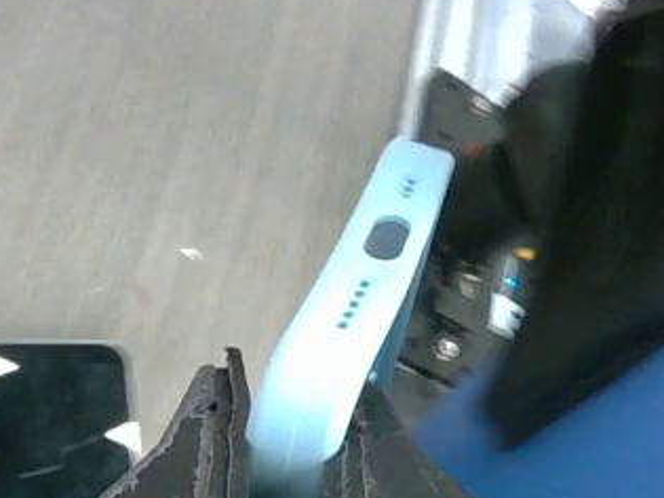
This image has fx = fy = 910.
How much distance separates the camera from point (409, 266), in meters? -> Roughly 0.128 meters
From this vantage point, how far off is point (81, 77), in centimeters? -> Roughly 42.9 centimeters
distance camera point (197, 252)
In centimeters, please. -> Roughly 43.6 centimeters
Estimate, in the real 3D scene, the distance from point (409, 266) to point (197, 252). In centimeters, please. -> Roughly 31.8 centimeters
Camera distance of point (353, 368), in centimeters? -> Roughly 11.1 centimeters
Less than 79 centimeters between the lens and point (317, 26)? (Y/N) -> Y
